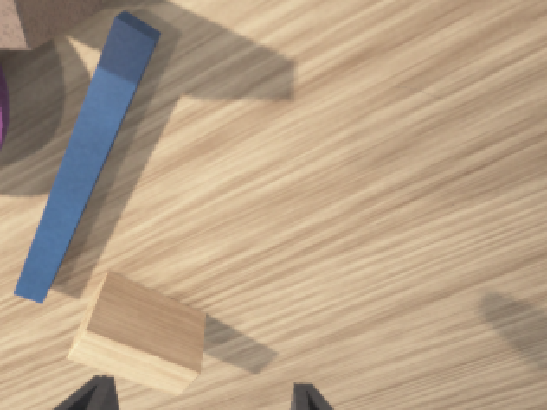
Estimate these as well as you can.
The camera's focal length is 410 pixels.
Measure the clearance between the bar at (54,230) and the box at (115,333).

2.6cm.

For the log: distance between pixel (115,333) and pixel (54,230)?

6.9cm.

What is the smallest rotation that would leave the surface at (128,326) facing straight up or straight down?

90°.

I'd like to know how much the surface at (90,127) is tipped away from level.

0°.

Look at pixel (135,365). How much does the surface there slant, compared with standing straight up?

90°.

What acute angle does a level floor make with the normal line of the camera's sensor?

58°.

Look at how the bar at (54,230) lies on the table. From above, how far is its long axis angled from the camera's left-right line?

57°.

